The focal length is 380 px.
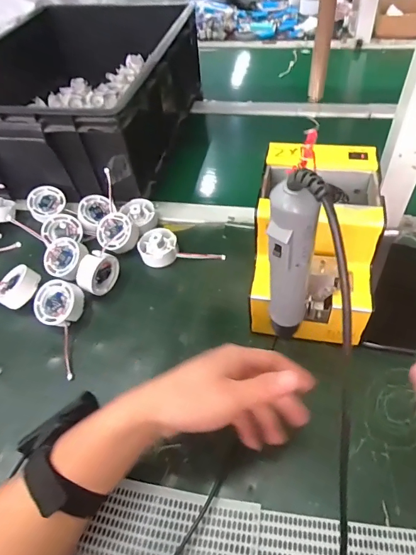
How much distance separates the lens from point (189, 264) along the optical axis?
544 mm

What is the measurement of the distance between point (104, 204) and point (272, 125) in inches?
28.74

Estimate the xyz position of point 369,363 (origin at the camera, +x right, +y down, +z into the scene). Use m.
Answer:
(0.178, 0.093, 0.412)

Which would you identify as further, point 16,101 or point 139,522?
point 16,101

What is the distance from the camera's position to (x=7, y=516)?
0.964 feet

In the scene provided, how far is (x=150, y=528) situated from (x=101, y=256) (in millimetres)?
304

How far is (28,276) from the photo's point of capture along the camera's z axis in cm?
49.8

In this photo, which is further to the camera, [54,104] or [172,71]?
[54,104]

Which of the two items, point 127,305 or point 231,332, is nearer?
point 231,332

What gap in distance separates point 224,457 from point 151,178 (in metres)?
0.440

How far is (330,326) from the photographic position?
411 millimetres

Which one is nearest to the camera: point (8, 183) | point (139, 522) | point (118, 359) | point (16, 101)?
point (139, 522)

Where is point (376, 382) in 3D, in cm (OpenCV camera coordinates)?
(18.0, 11.2, 40.2)

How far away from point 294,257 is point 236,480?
0.240m

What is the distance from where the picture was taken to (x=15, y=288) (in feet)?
1.640

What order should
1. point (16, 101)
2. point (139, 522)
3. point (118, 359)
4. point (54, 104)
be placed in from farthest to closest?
1. point (16, 101)
2. point (54, 104)
3. point (118, 359)
4. point (139, 522)

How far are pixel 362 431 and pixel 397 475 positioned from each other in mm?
46

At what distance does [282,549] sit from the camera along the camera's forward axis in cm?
33.0

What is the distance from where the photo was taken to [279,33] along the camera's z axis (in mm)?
1019

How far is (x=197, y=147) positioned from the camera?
837mm

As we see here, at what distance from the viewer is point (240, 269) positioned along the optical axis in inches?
19.98

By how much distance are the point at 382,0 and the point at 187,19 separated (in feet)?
1.913

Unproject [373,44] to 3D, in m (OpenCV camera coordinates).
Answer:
(0.430, -0.606, 0.923)
